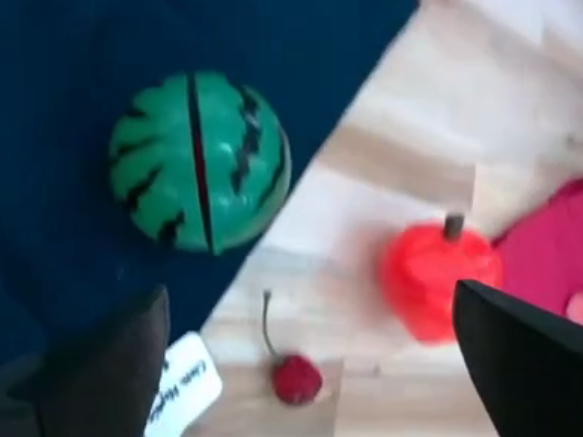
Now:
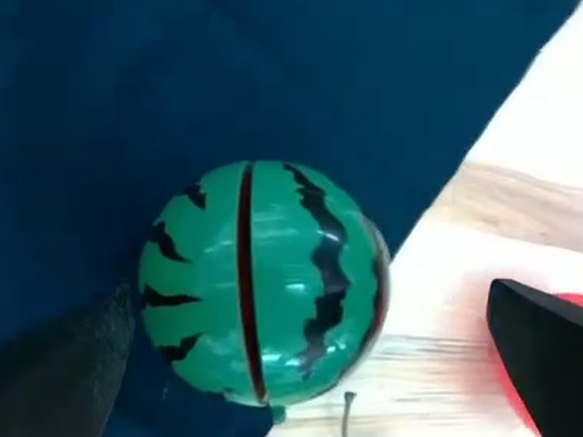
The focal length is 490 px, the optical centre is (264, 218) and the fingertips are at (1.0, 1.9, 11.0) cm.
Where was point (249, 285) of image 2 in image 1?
[199, 136]
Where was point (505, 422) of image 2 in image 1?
[392, 340]
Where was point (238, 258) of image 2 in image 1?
[190, 120]
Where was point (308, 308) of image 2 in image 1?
[233, 162]
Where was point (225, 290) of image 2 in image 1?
[180, 138]
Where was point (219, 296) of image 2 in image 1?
[175, 142]
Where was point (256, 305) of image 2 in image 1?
[204, 148]
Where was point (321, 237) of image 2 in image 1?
[246, 122]
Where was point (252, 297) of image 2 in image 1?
[201, 143]
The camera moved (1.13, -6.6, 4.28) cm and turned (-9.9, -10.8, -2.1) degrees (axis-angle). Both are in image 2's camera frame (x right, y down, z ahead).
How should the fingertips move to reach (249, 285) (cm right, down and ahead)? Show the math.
In image 1: (199, 136)
Lens distortion: small
Without the rotation = (199, 136) rotated by (9.9, 10.8, 2.1) degrees = (296, 45)
Parallax in y = 45 - 285 = -240 px
Pixels from centre = 45 - 218 = -173 px
Depth = (focal length * move down - pixels from centre * move ahead) / parallax = (490 * (-6.6) - (-173) * 4.28) / (-240) = (-3234 - (-740.44)) / (-240) = -2493.56 / (-240) = 10.4 cm
Right of the camera = (x - centre x) * depth / focal length = (249 - 264) * 10.4 / 490 = -0.3 cm
Down from the camera = (y - centre y) * depth / focal length = (285 - 218) * 10.4 / 490 = 1.4 cm
From the fingertips = (right, down, depth) - fingertips = (-0.3, 1.4, 10.4) - (1.0, 1.9, 11.0) = (-1.3, -0.5, -0.6) cm
Would closing now pinch that exact spot? yes
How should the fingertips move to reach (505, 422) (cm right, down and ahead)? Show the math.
In image 1: (392, 340)
Lens distortion: small
Without the rotation = (392, 340) rotated by (9.9, 10.8, 2.1) degrees = (488, 264)
Parallax in y = 264 - 422 = -158 px
Pixels from centre = 264 - 218 = 46 px
Depth = (focal length * move down - pixels from centre * move ahead) / parallax = (490 * (-6.6) - 46 * 4.28) / (-158) = (-3234 - 196.88) / (-158) = -3430.88 / (-158) = 21.7 cm
Right of the camera = (x - centre x) * depth / focal length = (505 - 264) * 21.7 / 490 = 10.7 cm
Down from the camera = (y - centre y) * depth / focal length = (422 - 218) * 21.7 / 490 = 9.0 cm
From the fingertips = (right, down, depth) - fingertips = (10.7, 9.0, 21.7) - (1.0, 1.9, 11.0) = (9.7, 7.1, 10.7) cm
Would closing now pinch that exact spot? no
